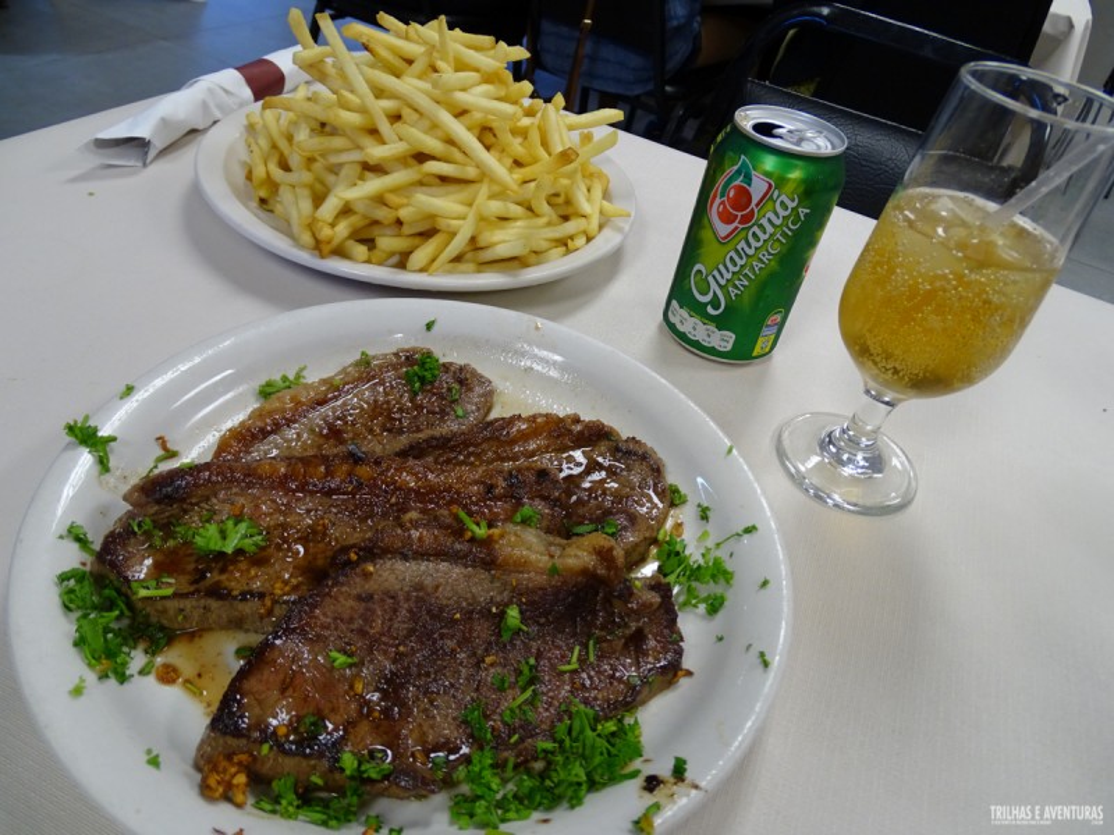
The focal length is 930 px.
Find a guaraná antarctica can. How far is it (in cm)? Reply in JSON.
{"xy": [754, 230], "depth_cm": 43.1}
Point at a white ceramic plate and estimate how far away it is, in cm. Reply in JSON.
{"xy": [275, 240], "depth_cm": 47.7}
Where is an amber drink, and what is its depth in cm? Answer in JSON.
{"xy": [943, 294], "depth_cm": 37.2}
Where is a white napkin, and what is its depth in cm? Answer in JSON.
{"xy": [198, 107], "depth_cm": 56.1}
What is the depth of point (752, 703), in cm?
31.8
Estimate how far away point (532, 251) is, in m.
0.50
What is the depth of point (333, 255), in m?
0.48
